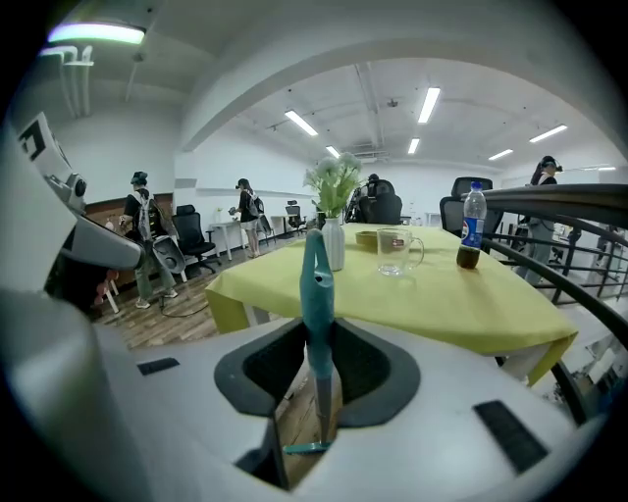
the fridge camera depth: no fridge in view
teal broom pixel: 316,315
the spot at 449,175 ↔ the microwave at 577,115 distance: not in frame
